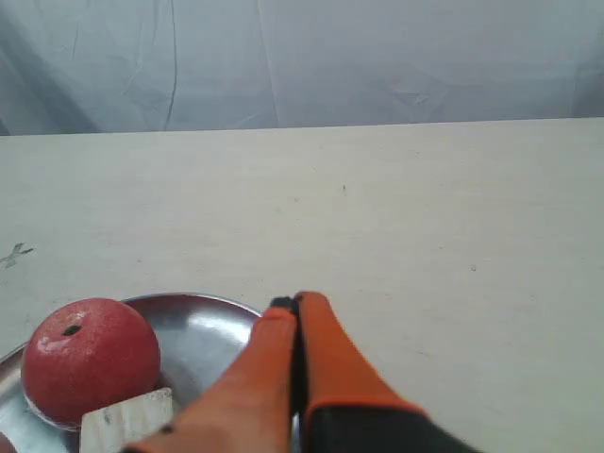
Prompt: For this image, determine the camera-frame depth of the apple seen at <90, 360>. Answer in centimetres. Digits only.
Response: 25.8

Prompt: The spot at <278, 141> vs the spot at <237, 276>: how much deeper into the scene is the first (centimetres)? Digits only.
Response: 26.0

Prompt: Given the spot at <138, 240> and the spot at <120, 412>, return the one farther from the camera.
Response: spot at <138, 240>

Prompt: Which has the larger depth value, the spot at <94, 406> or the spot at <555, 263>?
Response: spot at <555, 263>

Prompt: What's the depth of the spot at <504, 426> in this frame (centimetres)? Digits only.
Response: 28.7

